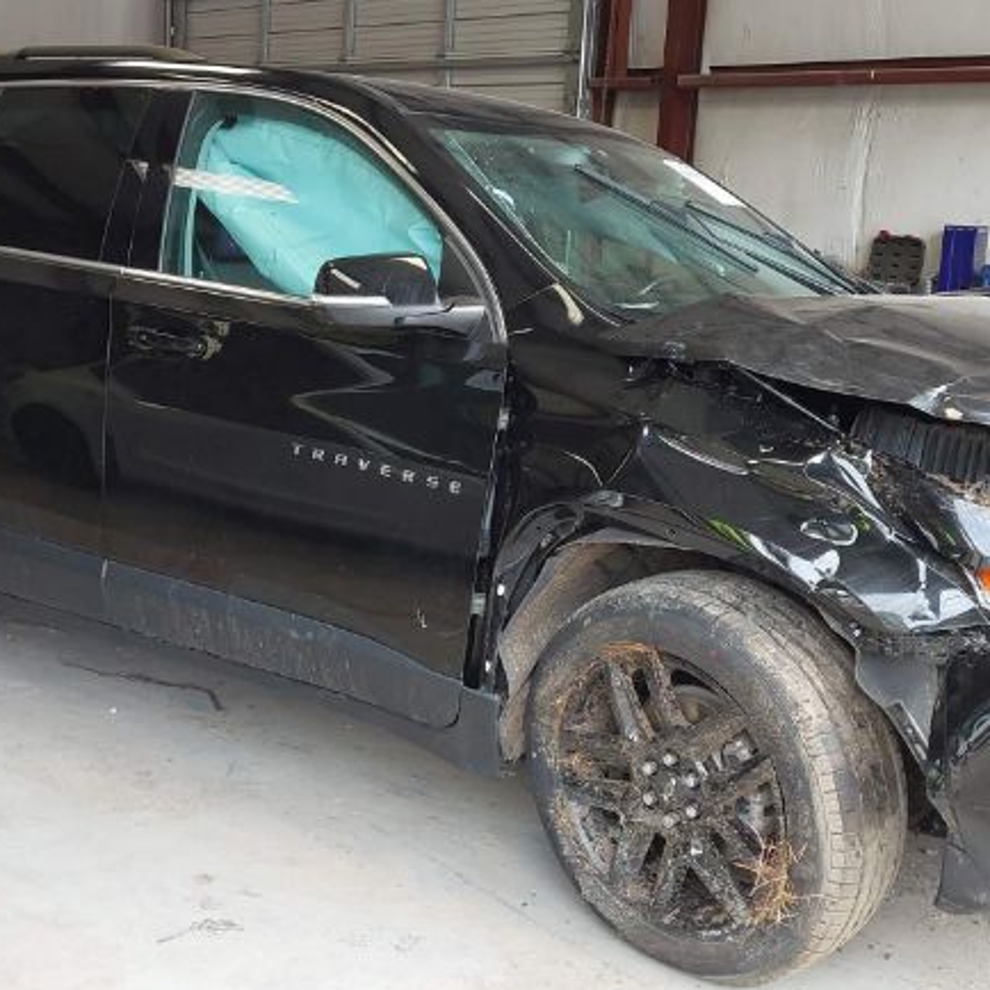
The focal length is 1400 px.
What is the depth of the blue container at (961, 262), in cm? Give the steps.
Endpoints: (966, 224), (956, 292)
Actual span ~ 36.5 cm
Span in pixels = sqrt((966 - 956)**2 + (292 - 224)**2) = 69 px
Distance from the camera = focal length * actual span / span in pixels = 1400 * 36.5 / 69 = 740.6 cm
